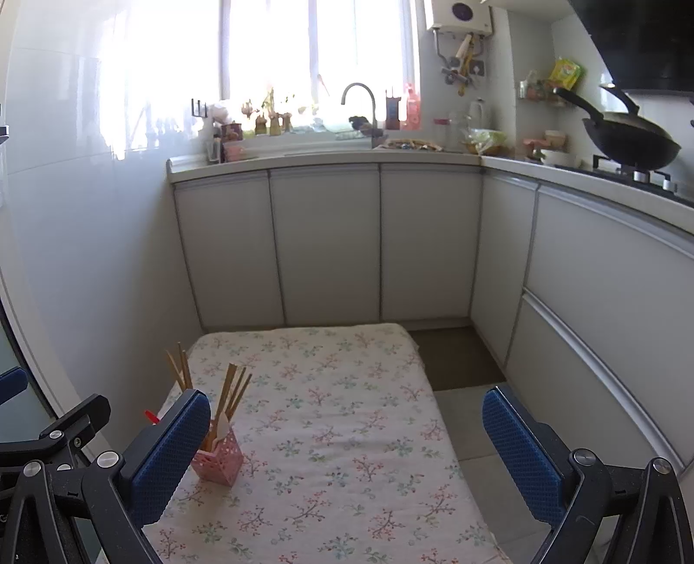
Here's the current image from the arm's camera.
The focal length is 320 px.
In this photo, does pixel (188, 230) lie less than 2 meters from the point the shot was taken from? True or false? True.
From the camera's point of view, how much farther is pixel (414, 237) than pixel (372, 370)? 0.477 meters.
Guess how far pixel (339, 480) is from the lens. 0.467 meters.
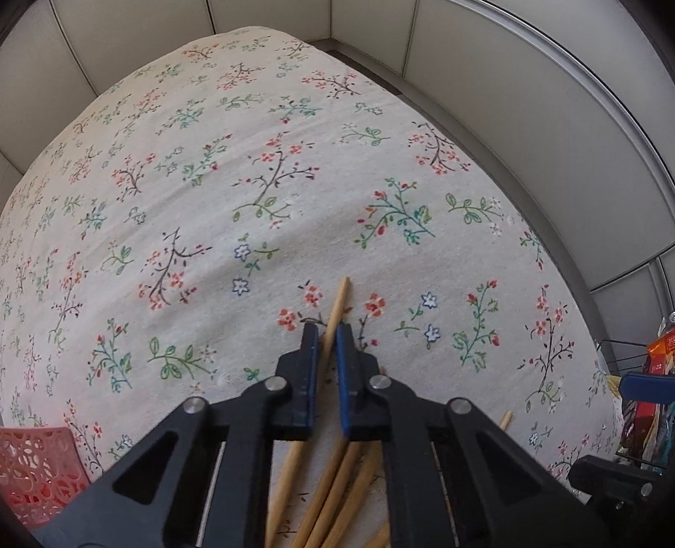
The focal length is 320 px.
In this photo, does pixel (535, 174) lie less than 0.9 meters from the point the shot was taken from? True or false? True.
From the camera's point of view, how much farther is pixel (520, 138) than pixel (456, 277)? 0.259 meters.
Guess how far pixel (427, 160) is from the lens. 0.165 meters.
